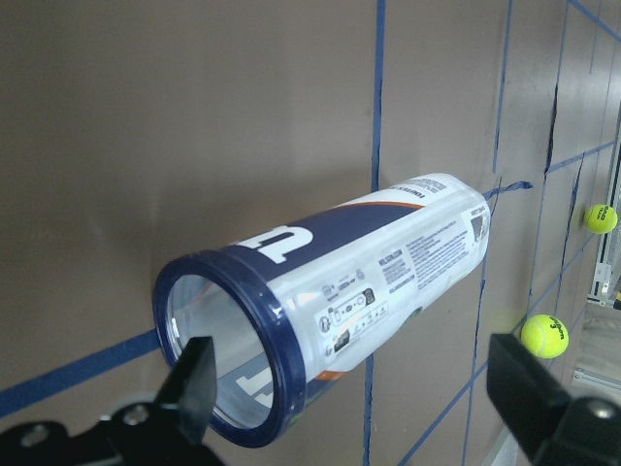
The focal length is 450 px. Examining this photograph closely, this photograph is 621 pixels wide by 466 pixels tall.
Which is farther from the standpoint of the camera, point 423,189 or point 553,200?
point 553,200

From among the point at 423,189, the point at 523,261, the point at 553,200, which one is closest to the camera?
the point at 423,189

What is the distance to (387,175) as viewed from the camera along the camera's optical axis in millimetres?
325

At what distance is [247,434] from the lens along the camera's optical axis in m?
0.171

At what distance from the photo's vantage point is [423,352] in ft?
1.421

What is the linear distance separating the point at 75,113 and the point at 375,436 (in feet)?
1.111

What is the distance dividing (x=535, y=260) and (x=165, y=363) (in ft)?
2.166

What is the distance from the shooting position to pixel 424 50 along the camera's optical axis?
0.334 m

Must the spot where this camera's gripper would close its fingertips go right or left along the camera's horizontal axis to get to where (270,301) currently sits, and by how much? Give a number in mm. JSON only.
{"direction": "left", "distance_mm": 28}

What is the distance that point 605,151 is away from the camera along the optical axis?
42.74 inches

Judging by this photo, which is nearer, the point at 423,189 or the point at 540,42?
the point at 423,189

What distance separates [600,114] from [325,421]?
0.928 meters

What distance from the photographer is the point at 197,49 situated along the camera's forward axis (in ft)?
0.619

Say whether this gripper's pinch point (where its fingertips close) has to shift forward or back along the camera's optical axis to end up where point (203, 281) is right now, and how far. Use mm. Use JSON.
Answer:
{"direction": "forward", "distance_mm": 21}

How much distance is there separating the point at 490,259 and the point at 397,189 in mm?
326

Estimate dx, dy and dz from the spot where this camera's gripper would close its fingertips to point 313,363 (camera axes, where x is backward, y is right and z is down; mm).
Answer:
(-3, -13, 9)

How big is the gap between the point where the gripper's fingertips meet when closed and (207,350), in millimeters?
51

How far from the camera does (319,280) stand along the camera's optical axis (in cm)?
17.5

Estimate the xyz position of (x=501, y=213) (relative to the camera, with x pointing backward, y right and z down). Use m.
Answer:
(-0.546, 0.220, -0.022)

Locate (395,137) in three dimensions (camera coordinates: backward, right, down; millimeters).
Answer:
(-324, 55, -67)

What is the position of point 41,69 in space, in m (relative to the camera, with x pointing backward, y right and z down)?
(-0.146, -0.090, -0.052)

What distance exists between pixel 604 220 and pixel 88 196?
1.119 metres

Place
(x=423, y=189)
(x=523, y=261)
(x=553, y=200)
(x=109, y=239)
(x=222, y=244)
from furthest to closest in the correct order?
(x=553, y=200)
(x=523, y=261)
(x=423, y=189)
(x=222, y=244)
(x=109, y=239)

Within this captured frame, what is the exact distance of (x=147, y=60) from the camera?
173mm

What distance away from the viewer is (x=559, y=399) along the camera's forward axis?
107mm

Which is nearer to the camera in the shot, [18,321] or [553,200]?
[18,321]

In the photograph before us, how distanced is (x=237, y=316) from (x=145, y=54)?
10.9 centimetres
